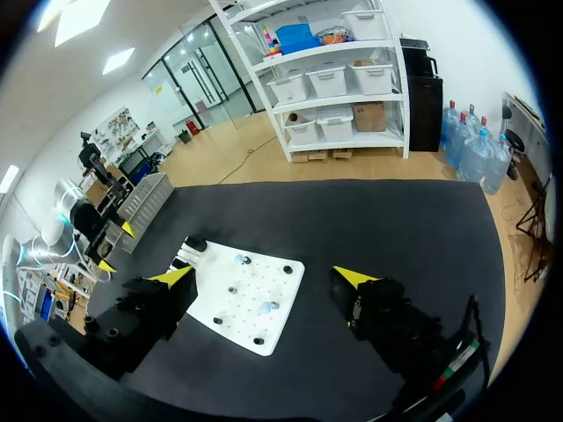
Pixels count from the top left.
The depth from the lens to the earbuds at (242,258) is 32.4 centimetres.
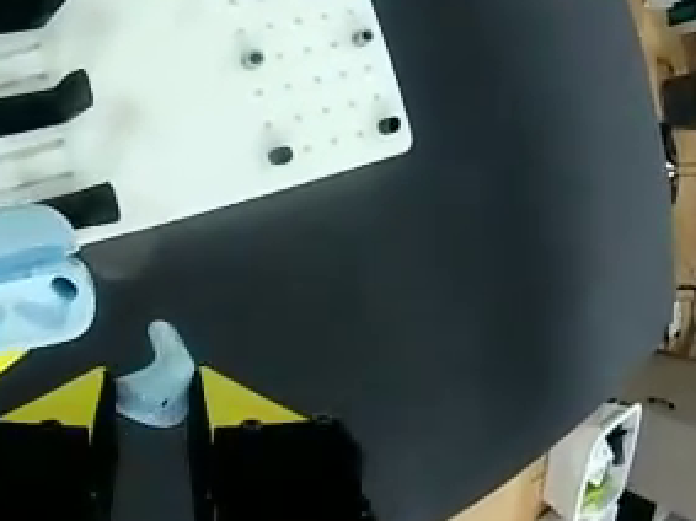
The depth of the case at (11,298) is 12.1 centimetres.
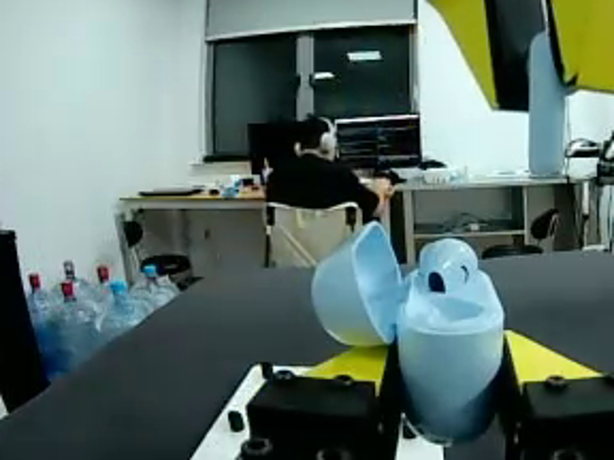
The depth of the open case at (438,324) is 8.8 centimetres.
